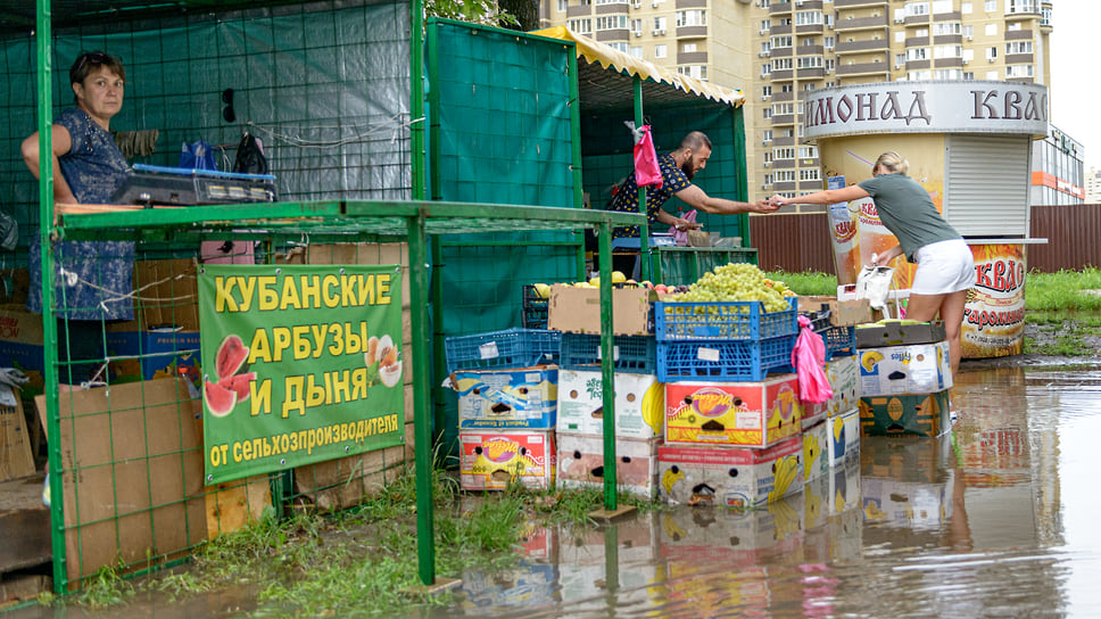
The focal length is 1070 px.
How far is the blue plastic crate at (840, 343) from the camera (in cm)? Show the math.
Edges: (821, 332), (854, 326)
True size ~ 24.6 cm
Size in the image = sqrt((854 - 821)**2 + (332 - 326)**2) = 34 px
Depth = focal length * true size / size in the image = 1070 * 24.6 / 34 = 774.2 cm
